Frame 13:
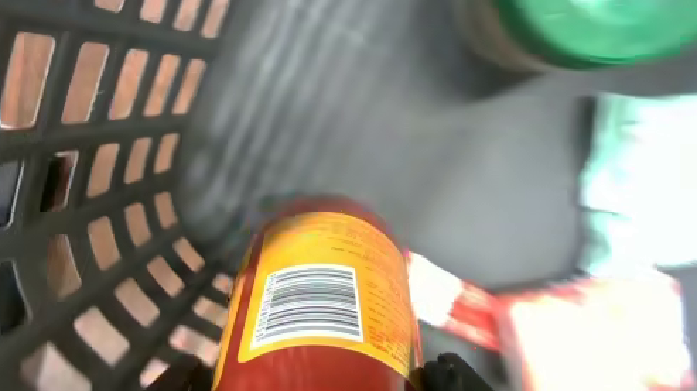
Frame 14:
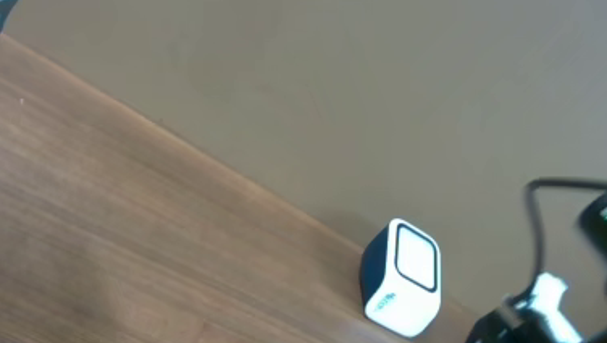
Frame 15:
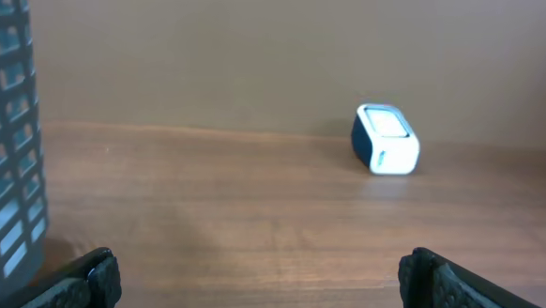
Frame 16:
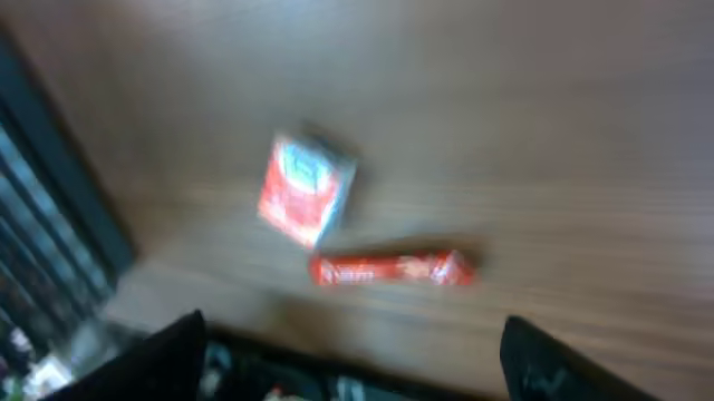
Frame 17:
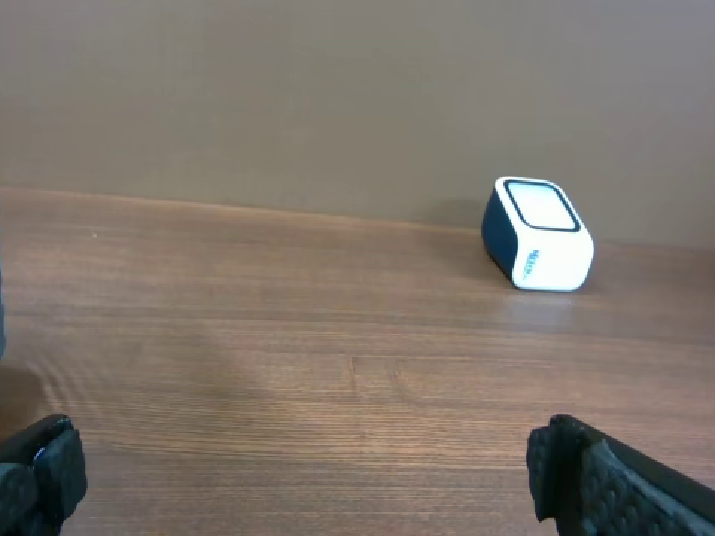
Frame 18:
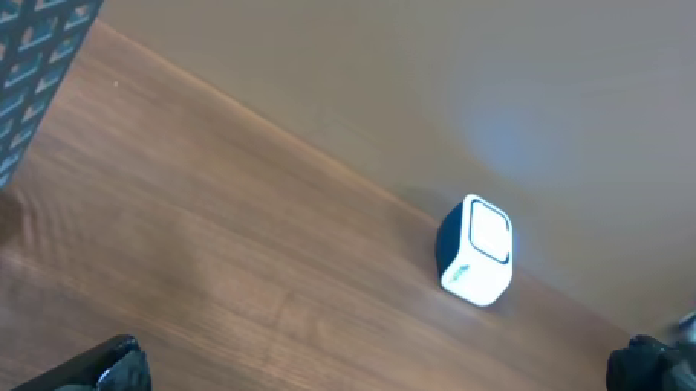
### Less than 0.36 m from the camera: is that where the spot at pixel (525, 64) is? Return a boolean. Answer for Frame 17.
False

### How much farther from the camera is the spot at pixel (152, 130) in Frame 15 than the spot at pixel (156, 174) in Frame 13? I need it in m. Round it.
0.38 m.

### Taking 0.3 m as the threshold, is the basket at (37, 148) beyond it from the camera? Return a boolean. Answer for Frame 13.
False

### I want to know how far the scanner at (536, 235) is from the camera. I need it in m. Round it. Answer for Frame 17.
0.52 m.

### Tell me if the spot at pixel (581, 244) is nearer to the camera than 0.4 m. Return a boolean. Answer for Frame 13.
True

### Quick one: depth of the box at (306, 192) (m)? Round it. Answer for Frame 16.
0.25 m.

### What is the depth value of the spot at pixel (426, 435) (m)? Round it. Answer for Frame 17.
0.34 m.

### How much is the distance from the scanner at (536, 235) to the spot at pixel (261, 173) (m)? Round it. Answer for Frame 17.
0.33 m.

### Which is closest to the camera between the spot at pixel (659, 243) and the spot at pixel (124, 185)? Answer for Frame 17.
The spot at pixel (124, 185).

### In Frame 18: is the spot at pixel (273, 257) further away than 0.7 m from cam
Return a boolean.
False

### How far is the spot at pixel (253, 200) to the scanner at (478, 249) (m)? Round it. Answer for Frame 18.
0.28 m.

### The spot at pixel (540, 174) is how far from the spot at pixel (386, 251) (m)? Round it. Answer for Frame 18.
0.26 m.

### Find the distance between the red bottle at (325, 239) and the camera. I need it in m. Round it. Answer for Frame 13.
0.11 m.

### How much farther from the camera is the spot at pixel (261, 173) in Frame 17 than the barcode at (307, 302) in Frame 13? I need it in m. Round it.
0.51 m.

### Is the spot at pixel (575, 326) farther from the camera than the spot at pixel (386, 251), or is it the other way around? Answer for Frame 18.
The spot at pixel (575, 326).

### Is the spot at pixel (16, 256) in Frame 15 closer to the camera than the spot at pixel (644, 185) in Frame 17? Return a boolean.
True

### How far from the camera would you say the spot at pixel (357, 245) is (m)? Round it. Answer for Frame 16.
0.30 m.

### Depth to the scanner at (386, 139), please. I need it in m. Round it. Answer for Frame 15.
0.53 m.

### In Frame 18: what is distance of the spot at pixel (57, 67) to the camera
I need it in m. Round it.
0.29 m.

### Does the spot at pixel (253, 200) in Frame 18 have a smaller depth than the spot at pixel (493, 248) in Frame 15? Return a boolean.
False

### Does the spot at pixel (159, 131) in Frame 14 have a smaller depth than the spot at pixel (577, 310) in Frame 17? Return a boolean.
False

